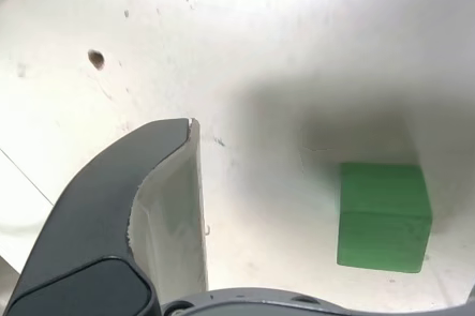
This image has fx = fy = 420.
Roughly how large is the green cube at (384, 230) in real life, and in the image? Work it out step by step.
Physical size ≈ 5.3 cm
Edges: (383, 269), (387, 165)
Size in the image = √((387 − 383)² + (269 − 165)²) = 104 px
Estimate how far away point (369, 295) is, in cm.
28.2
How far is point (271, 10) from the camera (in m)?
0.192
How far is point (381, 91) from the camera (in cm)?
19.9
